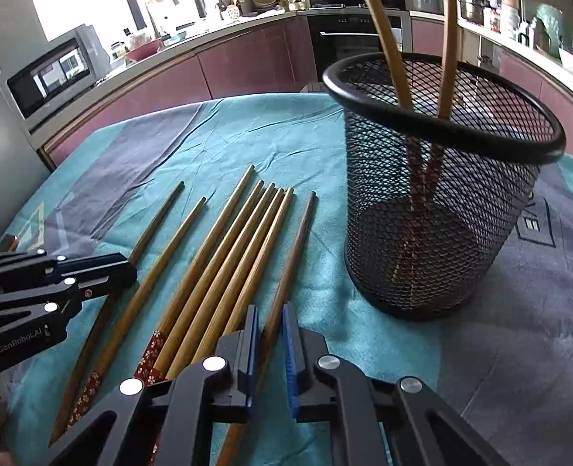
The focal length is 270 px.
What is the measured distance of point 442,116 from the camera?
88mm

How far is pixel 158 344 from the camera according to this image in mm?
119

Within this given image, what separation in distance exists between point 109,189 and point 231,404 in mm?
268

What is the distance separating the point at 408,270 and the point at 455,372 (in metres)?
0.055

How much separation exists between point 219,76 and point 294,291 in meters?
1.193

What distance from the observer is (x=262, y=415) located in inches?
3.70

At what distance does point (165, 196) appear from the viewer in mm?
208

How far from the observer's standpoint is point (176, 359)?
0.110 metres

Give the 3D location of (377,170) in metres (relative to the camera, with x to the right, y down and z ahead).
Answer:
(0.029, -0.020, 0.079)

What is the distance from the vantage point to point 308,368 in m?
0.076

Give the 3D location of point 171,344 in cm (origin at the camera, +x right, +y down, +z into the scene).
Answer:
(-5.7, 5.6, 11.8)

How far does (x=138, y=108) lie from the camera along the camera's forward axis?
683 mm

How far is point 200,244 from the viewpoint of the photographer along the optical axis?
0.542 feet

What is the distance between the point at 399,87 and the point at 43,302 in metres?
0.192

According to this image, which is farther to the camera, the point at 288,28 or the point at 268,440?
the point at 288,28

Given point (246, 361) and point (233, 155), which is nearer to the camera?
point (246, 361)

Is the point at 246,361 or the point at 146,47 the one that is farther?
the point at 146,47

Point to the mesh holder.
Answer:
[432, 224]
